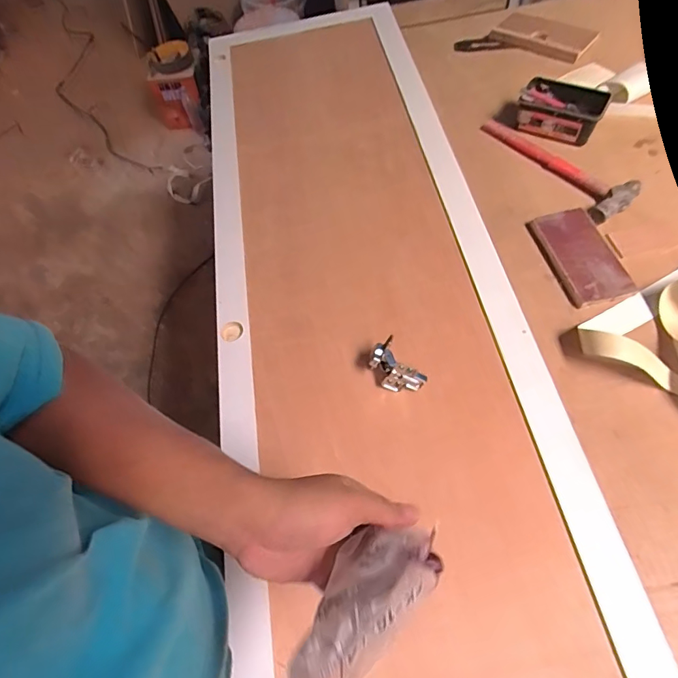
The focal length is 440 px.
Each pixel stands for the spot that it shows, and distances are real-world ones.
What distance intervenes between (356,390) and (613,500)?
33.5 cm

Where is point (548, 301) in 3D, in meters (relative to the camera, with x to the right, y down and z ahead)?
(0.312, -0.055, 0.671)

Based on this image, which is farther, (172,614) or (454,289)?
(454,289)

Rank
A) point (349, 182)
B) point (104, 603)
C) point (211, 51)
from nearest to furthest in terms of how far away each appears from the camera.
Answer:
point (104, 603) < point (349, 182) < point (211, 51)

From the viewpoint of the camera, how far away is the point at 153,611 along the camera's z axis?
0.276 meters

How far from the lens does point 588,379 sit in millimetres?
609

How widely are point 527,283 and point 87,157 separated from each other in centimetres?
239.8

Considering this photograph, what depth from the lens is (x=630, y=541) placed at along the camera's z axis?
1.670 feet

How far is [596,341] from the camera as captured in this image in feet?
1.924

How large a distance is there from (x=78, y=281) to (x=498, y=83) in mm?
1705

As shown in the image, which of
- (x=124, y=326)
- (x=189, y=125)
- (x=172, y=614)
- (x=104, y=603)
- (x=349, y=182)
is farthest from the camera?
(x=189, y=125)

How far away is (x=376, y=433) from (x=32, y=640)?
42.3 cm

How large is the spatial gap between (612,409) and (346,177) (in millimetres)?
571

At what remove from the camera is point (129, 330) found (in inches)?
68.39

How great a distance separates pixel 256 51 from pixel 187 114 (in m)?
1.144

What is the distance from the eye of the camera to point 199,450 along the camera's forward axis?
31.4 cm

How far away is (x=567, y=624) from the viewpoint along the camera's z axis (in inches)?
18.27

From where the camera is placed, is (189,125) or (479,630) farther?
(189,125)

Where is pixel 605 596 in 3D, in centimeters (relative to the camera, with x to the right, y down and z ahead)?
(28.6, 27.7, 47.7)

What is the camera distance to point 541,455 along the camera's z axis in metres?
0.559

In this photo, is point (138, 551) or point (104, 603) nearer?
point (104, 603)

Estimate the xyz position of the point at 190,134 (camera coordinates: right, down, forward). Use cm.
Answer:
(-66.6, -91.1, 199.4)

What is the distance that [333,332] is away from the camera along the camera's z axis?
26.26 inches
